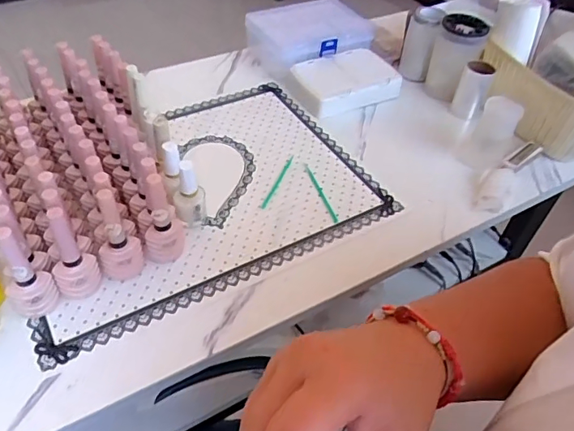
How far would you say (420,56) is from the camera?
2.307ft

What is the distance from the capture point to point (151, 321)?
1.426ft

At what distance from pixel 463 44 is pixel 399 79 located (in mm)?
90

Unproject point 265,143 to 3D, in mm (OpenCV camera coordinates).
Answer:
(-26, -88, 610)

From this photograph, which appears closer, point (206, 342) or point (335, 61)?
point (206, 342)

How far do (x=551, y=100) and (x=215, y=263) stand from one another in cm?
43.2

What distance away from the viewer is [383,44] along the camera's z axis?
0.78 meters

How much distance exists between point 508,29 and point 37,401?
651 millimetres

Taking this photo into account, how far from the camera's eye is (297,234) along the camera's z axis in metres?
0.52

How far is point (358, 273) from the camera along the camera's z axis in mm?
485

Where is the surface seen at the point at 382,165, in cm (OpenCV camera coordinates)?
(11.5, -6.0, 60.2)

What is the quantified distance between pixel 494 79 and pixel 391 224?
25.3cm

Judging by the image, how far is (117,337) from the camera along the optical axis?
16.61 inches

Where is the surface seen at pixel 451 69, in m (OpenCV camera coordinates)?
(0.222, -0.197, 0.676)

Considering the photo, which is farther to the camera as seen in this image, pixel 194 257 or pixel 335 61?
pixel 335 61

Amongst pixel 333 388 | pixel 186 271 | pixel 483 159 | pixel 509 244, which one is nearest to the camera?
pixel 333 388

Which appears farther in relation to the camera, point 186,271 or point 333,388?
point 186,271

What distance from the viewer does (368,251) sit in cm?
50.4

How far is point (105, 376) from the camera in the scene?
1.295 feet

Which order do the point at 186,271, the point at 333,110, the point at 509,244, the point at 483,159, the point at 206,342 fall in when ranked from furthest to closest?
1. the point at 509,244
2. the point at 333,110
3. the point at 483,159
4. the point at 186,271
5. the point at 206,342

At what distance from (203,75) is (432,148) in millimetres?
347

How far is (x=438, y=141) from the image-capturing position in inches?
26.42

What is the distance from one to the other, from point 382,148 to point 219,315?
1.023ft
